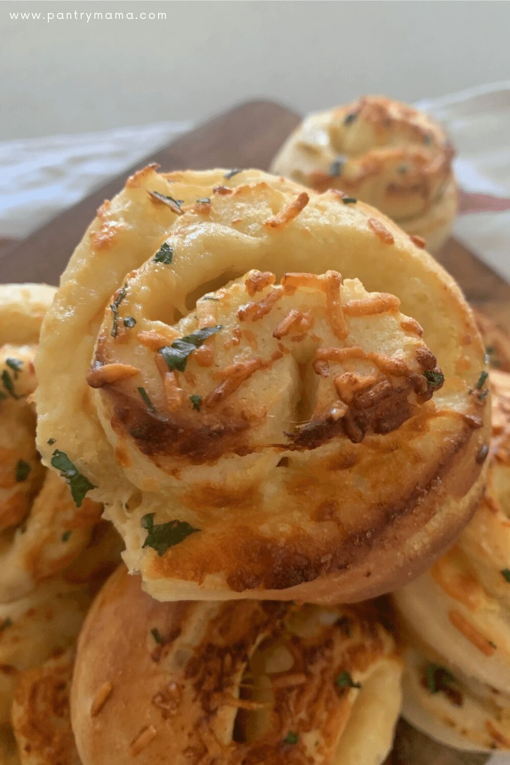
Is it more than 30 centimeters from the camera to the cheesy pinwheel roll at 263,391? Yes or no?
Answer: No
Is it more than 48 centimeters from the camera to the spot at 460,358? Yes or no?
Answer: No
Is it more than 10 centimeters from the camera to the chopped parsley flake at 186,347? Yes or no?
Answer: Yes
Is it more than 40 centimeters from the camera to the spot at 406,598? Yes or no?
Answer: No
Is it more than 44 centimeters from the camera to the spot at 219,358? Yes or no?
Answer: No
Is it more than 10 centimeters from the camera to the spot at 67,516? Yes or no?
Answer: Yes
